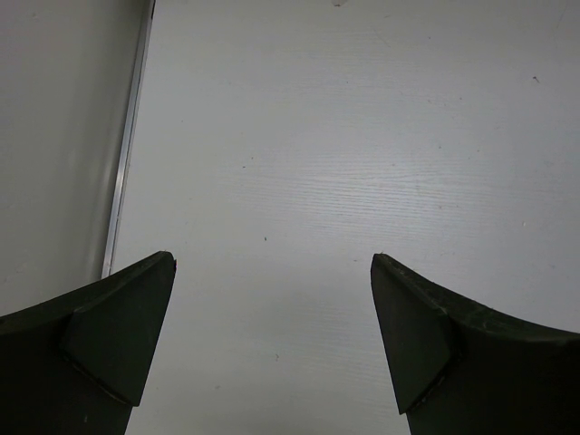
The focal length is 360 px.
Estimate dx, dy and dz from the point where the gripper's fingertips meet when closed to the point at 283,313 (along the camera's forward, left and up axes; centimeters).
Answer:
(26.5, -0.5, -9.1)

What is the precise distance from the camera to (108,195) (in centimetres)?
48.6

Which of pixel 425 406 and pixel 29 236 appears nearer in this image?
pixel 425 406

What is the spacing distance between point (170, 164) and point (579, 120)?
49.3 centimetres

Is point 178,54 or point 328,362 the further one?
point 178,54

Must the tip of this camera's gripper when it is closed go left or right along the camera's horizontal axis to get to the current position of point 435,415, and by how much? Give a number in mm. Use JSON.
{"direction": "right", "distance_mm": 43}

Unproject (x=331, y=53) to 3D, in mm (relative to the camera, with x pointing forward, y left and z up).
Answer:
(459, -62, 216)

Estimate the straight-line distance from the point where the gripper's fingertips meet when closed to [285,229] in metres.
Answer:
0.281

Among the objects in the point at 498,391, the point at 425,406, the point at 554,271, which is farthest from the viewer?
the point at 554,271

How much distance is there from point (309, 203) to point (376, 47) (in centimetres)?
22.0

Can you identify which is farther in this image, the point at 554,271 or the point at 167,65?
the point at 167,65

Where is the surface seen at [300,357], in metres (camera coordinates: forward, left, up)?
(0.404, -0.020, -0.156)

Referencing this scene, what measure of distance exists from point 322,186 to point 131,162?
25.6cm

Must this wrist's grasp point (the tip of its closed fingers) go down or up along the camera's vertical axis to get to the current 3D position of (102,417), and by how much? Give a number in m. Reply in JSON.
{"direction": "down", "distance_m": 0.036}

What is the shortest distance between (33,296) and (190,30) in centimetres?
39.7

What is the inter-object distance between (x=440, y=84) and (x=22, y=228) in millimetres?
511

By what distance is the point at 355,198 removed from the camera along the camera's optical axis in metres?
0.425

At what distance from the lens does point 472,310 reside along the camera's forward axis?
0.085 metres

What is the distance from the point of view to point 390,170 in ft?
1.391

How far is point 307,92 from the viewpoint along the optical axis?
45.5cm

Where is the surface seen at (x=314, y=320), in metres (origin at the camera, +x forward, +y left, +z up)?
(0.409, -0.036, -0.114)

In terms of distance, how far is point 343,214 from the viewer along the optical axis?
424 millimetres

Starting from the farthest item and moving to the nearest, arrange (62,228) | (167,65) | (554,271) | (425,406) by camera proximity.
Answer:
(167,65)
(62,228)
(554,271)
(425,406)

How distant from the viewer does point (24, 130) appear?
0.379 metres

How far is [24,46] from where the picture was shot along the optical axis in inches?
14.63

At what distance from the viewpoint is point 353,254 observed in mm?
414

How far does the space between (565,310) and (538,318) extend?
0.095 ft
